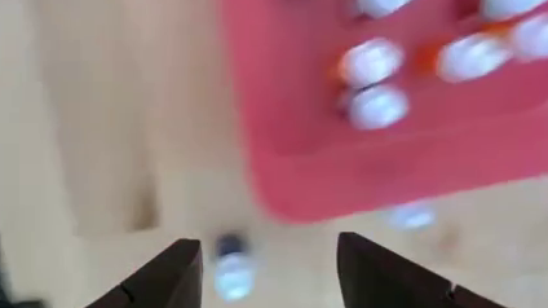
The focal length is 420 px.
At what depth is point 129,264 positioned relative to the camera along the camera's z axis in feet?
0.740

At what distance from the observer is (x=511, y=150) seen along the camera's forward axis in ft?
0.808

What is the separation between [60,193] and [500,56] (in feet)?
0.762

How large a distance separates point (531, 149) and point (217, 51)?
18.3 centimetres

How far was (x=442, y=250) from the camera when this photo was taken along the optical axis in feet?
0.841

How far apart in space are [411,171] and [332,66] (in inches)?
2.92

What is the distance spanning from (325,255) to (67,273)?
0.484 ft

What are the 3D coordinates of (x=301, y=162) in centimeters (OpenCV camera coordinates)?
(1.4, 0.5, 22.6)

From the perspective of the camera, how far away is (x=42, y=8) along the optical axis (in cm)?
18.7

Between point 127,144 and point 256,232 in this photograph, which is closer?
point 127,144

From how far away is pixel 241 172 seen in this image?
22.3cm

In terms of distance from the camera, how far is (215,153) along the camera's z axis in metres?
0.218

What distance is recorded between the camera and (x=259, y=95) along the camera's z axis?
8.41 inches

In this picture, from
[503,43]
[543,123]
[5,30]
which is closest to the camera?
[5,30]

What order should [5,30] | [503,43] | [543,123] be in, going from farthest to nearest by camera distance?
1. [543,123]
2. [503,43]
3. [5,30]

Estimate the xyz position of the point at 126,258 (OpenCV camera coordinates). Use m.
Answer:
(-0.083, 0.058, 0.224)

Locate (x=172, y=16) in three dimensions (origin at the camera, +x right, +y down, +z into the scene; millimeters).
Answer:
(-49, -65, 198)

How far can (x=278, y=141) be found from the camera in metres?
0.222

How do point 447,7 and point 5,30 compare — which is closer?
point 5,30

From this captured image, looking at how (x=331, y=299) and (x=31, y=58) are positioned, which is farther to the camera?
(x=331, y=299)

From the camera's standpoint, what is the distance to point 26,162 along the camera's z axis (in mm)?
202

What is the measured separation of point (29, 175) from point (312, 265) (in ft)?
0.538

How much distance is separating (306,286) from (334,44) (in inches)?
5.40
